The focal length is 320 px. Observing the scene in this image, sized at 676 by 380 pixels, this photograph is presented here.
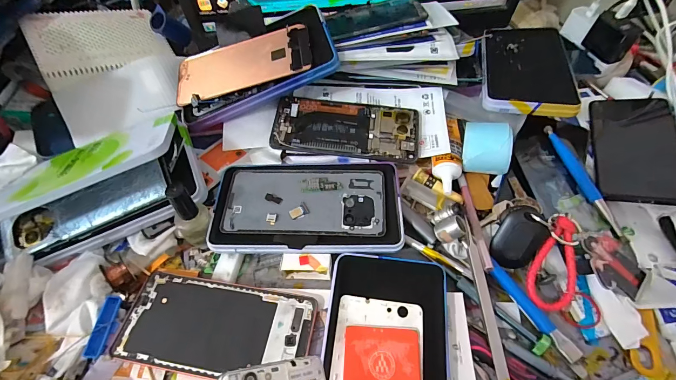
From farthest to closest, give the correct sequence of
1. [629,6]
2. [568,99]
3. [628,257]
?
[629,6]
[568,99]
[628,257]

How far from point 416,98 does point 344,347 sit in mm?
288

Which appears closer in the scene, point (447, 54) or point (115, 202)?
point (115, 202)

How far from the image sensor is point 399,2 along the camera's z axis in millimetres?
411

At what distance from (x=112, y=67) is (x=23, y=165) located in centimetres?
14.2

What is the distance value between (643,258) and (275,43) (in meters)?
0.43

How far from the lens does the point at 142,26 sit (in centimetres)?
43.0

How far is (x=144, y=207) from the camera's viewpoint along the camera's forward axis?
315 millimetres

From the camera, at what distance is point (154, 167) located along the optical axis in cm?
32.2

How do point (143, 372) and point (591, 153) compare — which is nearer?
point (143, 372)

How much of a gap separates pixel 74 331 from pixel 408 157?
14.06 inches

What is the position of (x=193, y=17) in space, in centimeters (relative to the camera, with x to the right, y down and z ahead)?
(-17.9, -21.4, 40.2)

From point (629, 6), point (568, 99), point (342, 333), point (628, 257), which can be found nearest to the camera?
point (342, 333)

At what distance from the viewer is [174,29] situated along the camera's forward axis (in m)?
0.42

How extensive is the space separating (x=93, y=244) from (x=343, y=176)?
25.9 cm

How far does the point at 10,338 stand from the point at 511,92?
0.54m

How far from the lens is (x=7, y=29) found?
1.141 feet

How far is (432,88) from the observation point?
395 mm

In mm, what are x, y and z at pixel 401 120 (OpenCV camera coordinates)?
(73, -79, 370)

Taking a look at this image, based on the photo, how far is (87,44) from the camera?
0.39 m

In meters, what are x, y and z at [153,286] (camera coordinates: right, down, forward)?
(-0.171, 0.089, 0.300)

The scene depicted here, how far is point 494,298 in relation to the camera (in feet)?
0.99

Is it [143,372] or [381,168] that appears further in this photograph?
[381,168]
